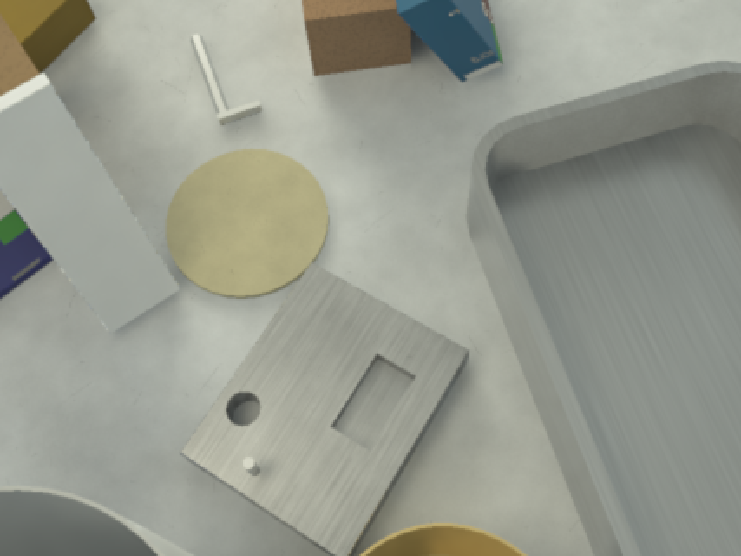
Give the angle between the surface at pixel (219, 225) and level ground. Approx. 0°
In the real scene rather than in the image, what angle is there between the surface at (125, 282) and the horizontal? Approx. 69°
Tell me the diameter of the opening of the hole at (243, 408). Approx. 0.7 in
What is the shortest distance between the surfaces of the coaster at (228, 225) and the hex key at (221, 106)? Approx. 0.8 in
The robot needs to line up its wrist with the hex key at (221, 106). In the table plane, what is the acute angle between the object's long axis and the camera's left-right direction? Approx. 69°
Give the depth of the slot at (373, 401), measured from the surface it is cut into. Approx. 0.3 in
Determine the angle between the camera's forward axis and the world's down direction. Approx. 23°
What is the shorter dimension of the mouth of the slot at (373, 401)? Approx. 0.9 in
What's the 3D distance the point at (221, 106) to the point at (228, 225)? Approx. 3.1 in
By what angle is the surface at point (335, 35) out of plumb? Approx. 0°
